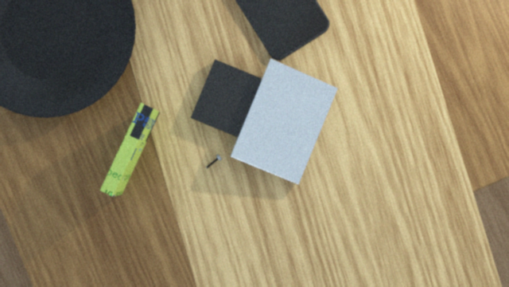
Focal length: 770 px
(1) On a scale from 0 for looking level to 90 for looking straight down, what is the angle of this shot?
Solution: 88 degrees.
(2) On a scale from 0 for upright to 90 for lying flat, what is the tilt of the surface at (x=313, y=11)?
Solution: 90 degrees.
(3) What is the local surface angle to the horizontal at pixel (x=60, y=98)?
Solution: 28 degrees.
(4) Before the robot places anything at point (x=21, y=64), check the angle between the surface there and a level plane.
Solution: 0 degrees.
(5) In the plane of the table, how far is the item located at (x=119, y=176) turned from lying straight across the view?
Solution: 65 degrees.
